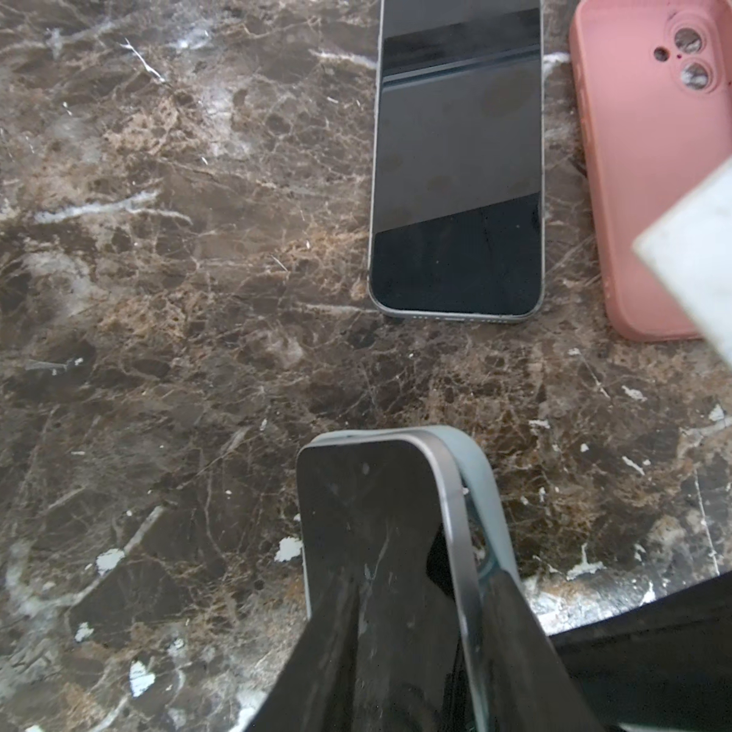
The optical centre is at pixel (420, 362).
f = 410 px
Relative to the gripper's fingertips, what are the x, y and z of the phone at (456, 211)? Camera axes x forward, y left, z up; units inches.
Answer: [2.9, -0.7, 4.3]
